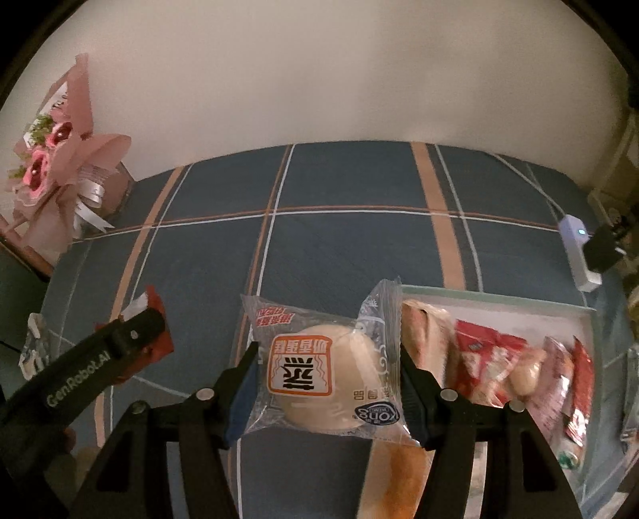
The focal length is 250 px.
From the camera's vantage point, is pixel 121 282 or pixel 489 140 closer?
pixel 121 282

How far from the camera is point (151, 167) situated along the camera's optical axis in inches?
14.42

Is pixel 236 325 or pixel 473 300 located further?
pixel 236 325

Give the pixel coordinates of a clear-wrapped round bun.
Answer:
(324,379)

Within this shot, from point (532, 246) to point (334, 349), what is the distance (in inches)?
12.98

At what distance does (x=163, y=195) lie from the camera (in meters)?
0.342

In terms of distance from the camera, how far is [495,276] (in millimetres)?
232

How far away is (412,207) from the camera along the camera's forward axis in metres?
0.280

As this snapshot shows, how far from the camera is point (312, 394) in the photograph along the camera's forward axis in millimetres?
87

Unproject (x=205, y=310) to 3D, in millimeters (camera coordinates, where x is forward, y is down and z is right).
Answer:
(243, 33, -129)

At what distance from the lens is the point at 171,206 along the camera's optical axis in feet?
1.070

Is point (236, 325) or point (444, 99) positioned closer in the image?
point (236, 325)

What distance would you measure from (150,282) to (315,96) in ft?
1.137

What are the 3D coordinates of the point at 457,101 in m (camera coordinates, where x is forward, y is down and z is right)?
(0.258, -0.274, 0.206)

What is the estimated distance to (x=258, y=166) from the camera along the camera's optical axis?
1.115 ft

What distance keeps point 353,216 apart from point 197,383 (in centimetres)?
25.3

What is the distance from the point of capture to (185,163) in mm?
371

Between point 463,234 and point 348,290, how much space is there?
0.520ft
